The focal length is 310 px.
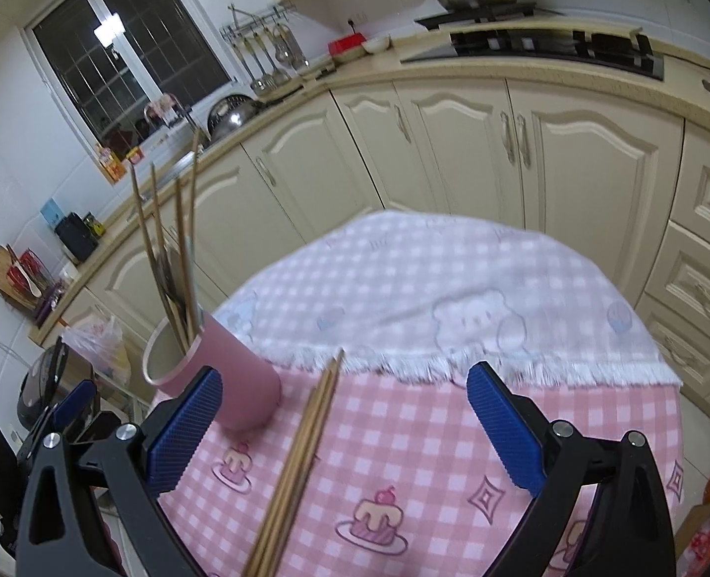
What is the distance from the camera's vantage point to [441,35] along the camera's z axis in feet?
3.189

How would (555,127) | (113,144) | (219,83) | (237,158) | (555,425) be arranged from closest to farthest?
(555,425) < (555,127) < (237,158) < (113,144) < (219,83)

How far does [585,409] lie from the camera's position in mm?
159

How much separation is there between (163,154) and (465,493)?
70.27 inches

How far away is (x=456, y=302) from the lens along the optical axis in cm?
26.2

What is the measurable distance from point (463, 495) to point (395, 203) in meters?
1.353

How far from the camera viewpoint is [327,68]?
1.292 metres

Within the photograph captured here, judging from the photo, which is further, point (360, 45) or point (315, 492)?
point (360, 45)

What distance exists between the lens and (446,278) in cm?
28.6

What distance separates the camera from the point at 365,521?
0.569 feet

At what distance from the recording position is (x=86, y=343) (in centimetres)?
84.5

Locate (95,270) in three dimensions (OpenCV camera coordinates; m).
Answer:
(-1.013, -0.063, 0.878)

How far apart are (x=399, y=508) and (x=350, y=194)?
1342 mm

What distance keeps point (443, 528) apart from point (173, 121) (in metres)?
1.669

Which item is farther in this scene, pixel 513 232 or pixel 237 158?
pixel 237 158

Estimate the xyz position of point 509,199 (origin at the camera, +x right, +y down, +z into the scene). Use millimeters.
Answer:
(441, -249, 765)

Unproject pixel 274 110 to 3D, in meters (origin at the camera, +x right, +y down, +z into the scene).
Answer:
(-0.303, -0.679, 1.005)

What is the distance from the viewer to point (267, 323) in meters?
0.348

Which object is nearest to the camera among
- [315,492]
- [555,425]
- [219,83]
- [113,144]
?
[555,425]

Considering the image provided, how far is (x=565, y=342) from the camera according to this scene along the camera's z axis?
0.639 ft

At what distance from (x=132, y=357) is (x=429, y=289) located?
136.2 centimetres

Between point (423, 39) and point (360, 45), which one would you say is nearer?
point (423, 39)

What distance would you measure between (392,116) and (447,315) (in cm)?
90.2
